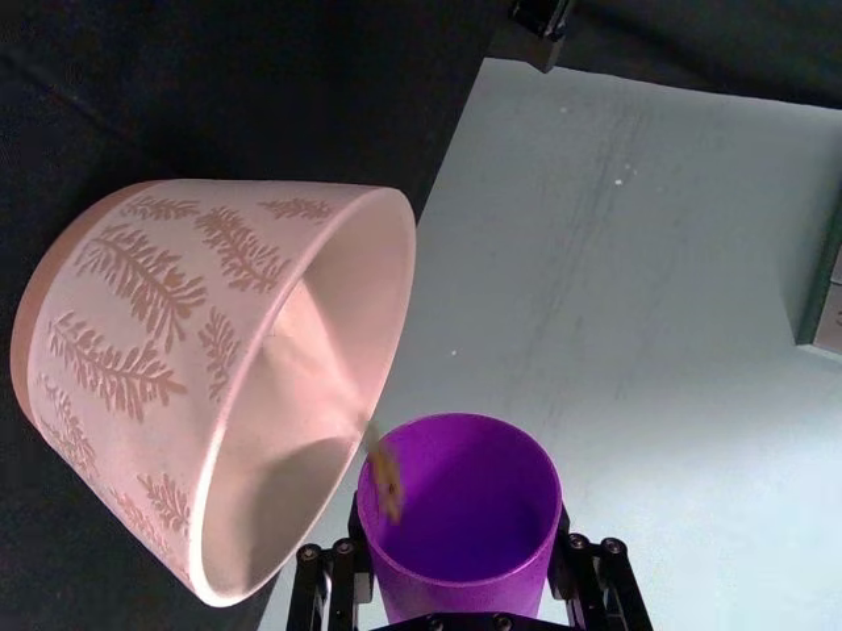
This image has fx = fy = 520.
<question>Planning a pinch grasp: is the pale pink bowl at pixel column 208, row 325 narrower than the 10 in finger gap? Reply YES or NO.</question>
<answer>YES</answer>
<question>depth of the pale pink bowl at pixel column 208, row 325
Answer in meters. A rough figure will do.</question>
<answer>0.12</answer>
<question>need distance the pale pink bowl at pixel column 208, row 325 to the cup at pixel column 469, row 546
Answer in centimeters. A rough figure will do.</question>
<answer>11</answer>
